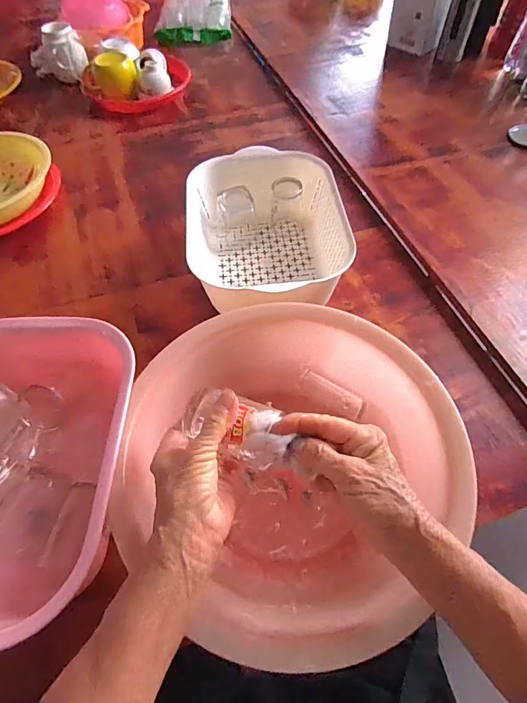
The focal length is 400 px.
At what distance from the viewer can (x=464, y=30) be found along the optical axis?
925mm

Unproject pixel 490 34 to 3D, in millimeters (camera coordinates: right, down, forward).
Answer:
(578, -805, 1011)

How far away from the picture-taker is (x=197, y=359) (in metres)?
0.46

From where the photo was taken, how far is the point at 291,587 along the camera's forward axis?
15.47 inches

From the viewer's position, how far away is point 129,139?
86.1cm

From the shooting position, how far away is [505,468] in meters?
0.46

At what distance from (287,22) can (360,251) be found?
2.930ft

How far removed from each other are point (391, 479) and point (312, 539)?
0.17 meters

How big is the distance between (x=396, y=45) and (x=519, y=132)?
0.45 meters

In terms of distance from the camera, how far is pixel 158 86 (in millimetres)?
924

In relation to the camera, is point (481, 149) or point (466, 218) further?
point (481, 149)

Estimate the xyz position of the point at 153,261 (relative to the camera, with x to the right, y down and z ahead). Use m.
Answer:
(-0.183, -0.150, 0.661)

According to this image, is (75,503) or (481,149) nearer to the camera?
(75,503)

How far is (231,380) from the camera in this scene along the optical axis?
0.48 m

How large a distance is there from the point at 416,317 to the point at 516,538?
1274 mm

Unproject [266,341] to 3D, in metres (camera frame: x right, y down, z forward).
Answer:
(0.004, -0.013, 0.494)

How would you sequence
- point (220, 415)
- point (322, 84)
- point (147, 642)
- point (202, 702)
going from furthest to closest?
point (322, 84)
point (202, 702)
point (220, 415)
point (147, 642)

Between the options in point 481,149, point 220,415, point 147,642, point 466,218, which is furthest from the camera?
point 481,149

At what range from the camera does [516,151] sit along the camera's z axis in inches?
31.56

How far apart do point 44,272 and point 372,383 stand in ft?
1.80

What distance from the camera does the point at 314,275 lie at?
0.62 meters

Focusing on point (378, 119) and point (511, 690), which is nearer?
point (511, 690)

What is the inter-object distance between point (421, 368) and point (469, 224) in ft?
1.23
